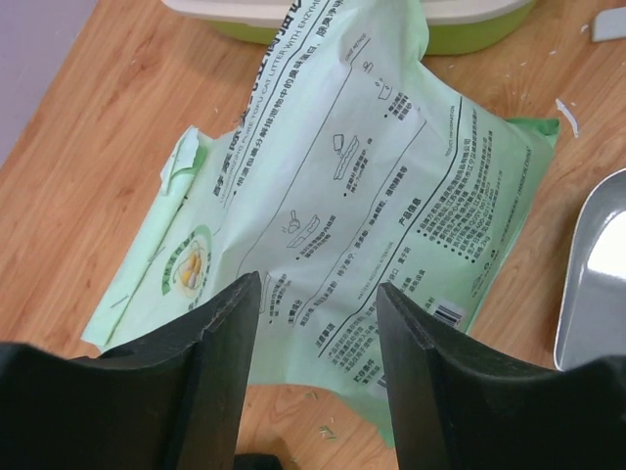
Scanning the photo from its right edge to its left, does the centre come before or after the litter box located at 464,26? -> after
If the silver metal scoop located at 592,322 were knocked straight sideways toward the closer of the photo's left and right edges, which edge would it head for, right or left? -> right
